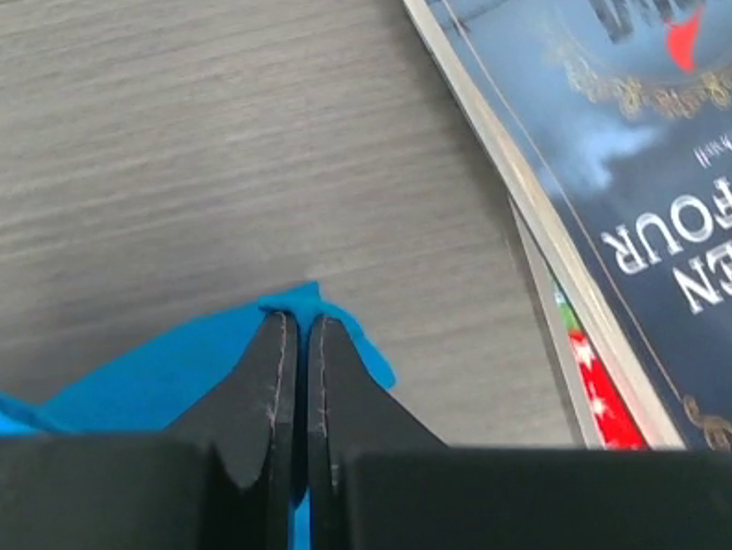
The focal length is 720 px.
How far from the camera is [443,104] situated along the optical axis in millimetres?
281

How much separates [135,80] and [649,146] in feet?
0.631

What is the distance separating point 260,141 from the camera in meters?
0.278

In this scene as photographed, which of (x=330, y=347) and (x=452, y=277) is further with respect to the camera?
(x=452, y=277)

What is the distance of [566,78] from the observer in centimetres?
24.0

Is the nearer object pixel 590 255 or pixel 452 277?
pixel 590 255

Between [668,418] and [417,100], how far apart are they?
0.144m

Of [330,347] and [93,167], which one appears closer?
[330,347]

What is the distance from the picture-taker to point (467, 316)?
0.268m

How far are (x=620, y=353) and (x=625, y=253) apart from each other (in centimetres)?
3.1

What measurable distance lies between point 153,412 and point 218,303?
50mm

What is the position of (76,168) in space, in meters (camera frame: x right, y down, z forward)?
(-0.114, -0.042, 0.275)

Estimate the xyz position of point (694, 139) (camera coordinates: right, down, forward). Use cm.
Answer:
(10.6, -4.4, 23.8)

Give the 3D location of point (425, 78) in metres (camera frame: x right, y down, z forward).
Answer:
(0.023, -0.077, 0.282)

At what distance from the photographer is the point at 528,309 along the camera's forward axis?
26.9 cm

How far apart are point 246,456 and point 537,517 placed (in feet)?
0.159

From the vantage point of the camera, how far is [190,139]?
0.277 metres

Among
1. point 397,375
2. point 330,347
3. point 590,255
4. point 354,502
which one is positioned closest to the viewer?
point 354,502

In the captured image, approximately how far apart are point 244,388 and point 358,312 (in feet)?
0.548

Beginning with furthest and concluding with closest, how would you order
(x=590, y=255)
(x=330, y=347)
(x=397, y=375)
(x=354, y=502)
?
(x=397, y=375), (x=590, y=255), (x=330, y=347), (x=354, y=502)

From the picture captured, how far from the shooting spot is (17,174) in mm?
274

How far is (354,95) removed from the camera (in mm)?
281

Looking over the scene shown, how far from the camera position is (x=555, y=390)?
0.868 ft
